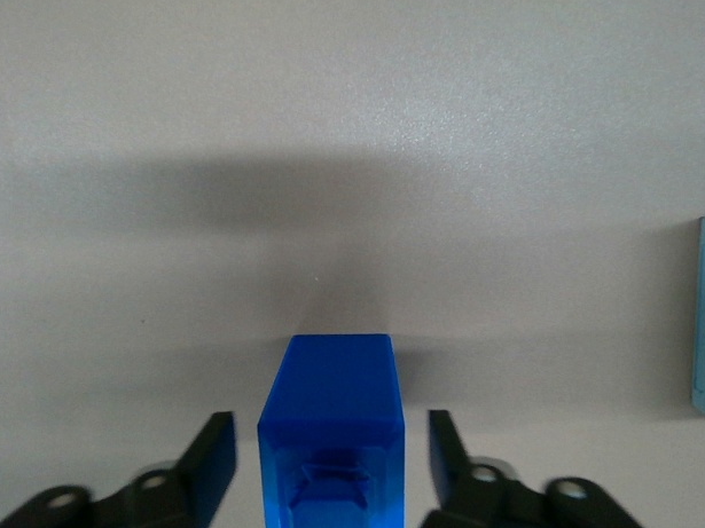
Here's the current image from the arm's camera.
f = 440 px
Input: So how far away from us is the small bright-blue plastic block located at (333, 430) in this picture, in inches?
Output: 5.3 in
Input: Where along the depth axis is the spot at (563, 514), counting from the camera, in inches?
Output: 3.4 in
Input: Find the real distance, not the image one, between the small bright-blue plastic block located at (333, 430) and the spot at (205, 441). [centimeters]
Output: 3.7 cm
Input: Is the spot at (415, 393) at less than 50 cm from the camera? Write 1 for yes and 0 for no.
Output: 1
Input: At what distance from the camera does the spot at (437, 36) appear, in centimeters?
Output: 17.4 cm
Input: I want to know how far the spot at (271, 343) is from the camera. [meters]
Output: 0.203 m
